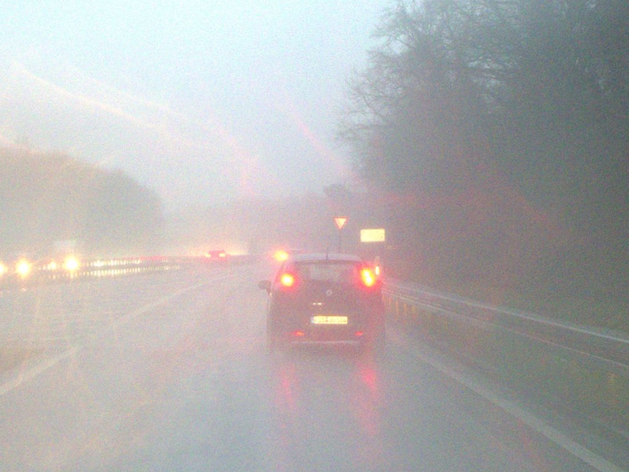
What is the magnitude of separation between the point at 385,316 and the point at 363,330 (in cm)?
38

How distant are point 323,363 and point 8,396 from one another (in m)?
7.79

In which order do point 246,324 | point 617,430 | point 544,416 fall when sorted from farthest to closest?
point 246,324 > point 544,416 > point 617,430

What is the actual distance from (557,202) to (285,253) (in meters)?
12.1

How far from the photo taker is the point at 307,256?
27059 millimetres

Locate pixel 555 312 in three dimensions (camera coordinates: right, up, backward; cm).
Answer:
(185, -59, -1508)

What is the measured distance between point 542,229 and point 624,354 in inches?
45.0

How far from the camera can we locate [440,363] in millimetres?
26846

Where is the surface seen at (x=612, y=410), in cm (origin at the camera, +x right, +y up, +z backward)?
(265, -155, -1748)

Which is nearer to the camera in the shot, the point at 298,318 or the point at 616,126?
the point at 616,126

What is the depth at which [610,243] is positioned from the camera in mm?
15113

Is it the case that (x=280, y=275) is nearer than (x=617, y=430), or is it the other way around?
(x=617, y=430)

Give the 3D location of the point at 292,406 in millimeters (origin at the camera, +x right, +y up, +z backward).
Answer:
(-311, -2332, -27083)

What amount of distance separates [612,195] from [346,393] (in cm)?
1226

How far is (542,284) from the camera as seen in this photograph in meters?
15.1

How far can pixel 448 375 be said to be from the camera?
27.0 meters

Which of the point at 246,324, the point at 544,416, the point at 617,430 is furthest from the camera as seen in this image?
the point at 246,324

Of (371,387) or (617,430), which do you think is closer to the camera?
(617,430)

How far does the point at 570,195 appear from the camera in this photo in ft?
50.3

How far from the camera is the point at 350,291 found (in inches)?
1067

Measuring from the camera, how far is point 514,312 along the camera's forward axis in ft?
49.6

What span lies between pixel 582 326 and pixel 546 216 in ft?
2.91

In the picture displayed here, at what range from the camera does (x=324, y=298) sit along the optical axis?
27036 mm
